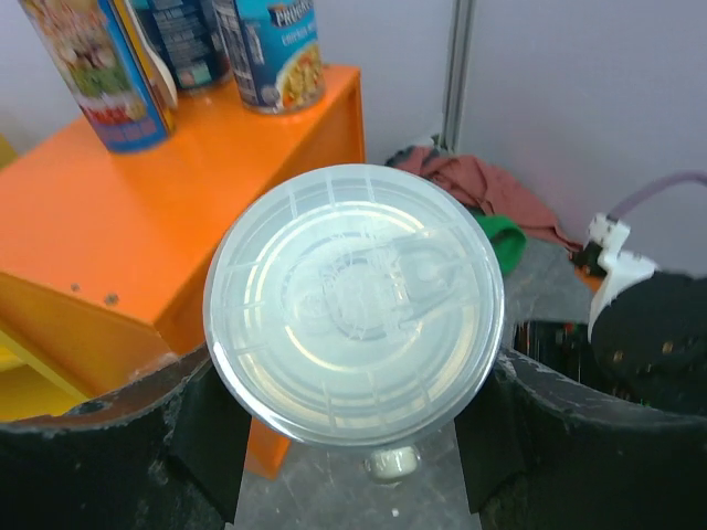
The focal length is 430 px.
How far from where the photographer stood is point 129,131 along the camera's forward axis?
1.192ft

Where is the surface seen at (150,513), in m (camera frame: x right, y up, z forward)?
(-0.035, -0.042, 0.072)

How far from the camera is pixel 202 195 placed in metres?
0.334

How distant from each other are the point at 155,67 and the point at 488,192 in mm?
576

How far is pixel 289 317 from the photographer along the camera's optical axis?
89 millimetres

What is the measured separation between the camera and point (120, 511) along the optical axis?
6.4cm

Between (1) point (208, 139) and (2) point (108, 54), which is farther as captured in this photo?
(1) point (208, 139)

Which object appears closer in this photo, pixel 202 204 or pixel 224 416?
pixel 224 416

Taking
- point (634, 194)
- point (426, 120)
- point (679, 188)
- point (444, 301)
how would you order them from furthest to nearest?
point (426, 120) > point (634, 194) > point (679, 188) > point (444, 301)

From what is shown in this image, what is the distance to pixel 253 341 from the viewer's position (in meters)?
0.090

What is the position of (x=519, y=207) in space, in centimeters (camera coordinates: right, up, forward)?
(28.5, 10.3, 76.9)

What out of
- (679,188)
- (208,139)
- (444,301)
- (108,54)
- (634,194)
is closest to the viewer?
(444,301)

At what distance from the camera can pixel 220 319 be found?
9.1 centimetres

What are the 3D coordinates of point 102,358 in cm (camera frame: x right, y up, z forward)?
(-22.2, -8.1, 36.8)

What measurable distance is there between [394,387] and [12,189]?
408mm

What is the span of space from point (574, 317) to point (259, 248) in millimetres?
653

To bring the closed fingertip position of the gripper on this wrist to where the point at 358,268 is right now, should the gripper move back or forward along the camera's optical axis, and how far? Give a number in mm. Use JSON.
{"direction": "back", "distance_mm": 61}

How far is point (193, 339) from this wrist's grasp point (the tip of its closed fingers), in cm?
19.5

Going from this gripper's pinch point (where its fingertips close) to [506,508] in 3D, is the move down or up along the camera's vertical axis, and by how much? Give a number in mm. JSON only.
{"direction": "down", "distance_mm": 30}

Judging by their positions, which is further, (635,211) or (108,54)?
(635,211)

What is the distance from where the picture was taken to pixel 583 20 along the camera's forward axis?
595 mm

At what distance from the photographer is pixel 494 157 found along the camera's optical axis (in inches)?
34.78

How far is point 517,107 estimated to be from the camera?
2.531 ft

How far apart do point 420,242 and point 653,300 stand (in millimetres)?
172

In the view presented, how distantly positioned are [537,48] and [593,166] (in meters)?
0.209

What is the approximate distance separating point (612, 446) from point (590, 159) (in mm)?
740

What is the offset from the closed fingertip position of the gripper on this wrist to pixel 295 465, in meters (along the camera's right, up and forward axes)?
(-0.077, -0.228, 0.379)
